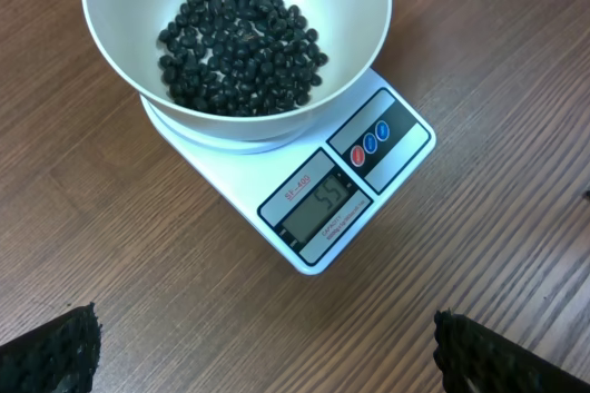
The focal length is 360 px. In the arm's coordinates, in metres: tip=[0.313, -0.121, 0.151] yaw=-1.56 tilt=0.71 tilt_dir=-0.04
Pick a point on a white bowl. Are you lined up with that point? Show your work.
White bowl: at (127, 22)
Going straight down, the gripper lands at: (264, 307)
Error right in the image: about -0.085 m
Error up in the image: about 0.166 m
Image right, in the arm's axes = (cos(yaw), sin(yaw)) = (cos(-1.56), sin(-1.56)) = (0.011, -1.000)
Image up, in the arm's axes = (-sin(yaw), cos(yaw)) = (1.000, 0.011)
Move = error right * image right + error up * image up = -0.085 * (0.011, -1.000) + 0.166 * (1.000, 0.011) = (0.165, 0.087) m
New position = tip + move = (0.313, -0.121) + (0.165, 0.087) = (0.478, -0.034) m
Distance to move = sqrt(0.165^2 + 0.087^2) = 0.187 m
Lined up (within 0.02 m)? 0.187 >= 0.02, so no
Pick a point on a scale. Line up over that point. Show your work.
Scale: at (308, 182)
Going straight down, the gripper lands at: (264, 307)
Error right in the image: about 0.030 m
Error up in the image: about 0.087 m
Image right, in the arm's axes = (cos(yaw), sin(yaw)) = (cos(-1.56), sin(-1.56)) = (0.011, -1.000)
Image up, in the arm's axes = (-sin(yaw), cos(yaw)) = (1.000, 0.011)
Move = error right * image right + error up * image up = 0.030 * (0.011, -1.000) + 0.087 * (1.000, 0.011) = (0.087, -0.029) m
New position = tip + move = (0.313, -0.121) + (0.087, -0.029) = (0.400, -0.150) m
Distance to move = sqrt(0.087^2 + (-0.029)^2) = 0.092 m
Lined up to begin with (within 0.02 m)? 0.092 >= 0.02, so no
